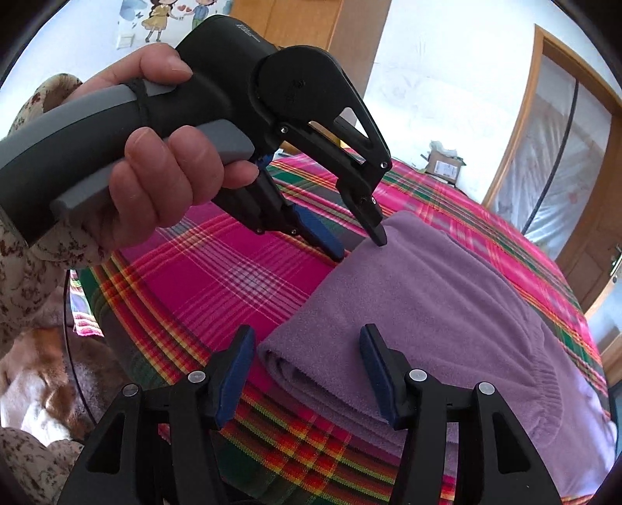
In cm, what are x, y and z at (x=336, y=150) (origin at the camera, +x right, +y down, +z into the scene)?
(1.2, -5.7, 10.6)

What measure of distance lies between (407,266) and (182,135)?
15.9cm

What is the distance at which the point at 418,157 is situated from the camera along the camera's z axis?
1.237 m

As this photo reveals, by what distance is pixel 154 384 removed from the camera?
87mm

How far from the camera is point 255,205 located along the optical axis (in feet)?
0.431

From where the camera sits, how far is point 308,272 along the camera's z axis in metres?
0.163

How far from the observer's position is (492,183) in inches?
41.21

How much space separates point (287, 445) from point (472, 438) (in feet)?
0.247

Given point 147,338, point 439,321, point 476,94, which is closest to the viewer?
point 147,338

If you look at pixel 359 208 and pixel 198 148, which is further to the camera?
pixel 359 208

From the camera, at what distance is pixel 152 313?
4.51 inches

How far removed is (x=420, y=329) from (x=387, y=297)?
29 mm

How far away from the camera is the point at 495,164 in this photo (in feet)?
3.217

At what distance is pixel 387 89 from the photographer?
1.121 meters

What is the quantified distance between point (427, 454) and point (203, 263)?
156 mm

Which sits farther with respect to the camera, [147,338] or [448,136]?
[448,136]

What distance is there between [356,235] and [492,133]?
1416 mm

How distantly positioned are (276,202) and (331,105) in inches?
2.55

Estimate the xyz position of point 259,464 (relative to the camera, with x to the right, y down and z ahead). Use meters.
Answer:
(-0.022, 0.084, 0.075)

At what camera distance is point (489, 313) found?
14.9 centimetres

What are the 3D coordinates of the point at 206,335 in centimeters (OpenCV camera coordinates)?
(-5.5, 3.6, 11.4)

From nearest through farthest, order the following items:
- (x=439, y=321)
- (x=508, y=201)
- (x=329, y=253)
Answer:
(x=439, y=321) < (x=329, y=253) < (x=508, y=201)

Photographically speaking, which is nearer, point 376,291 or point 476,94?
point 376,291
